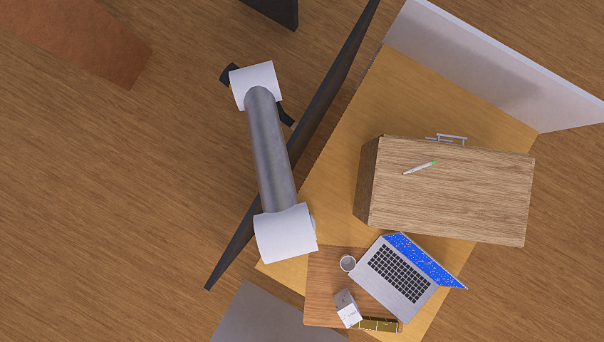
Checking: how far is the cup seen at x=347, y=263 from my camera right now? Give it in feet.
5.5 ft.
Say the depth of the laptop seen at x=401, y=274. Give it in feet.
5.4 ft.
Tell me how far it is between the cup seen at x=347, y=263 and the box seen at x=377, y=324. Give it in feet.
0.9 ft.
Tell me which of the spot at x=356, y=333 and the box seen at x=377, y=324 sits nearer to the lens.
The box seen at x=377, y=324.
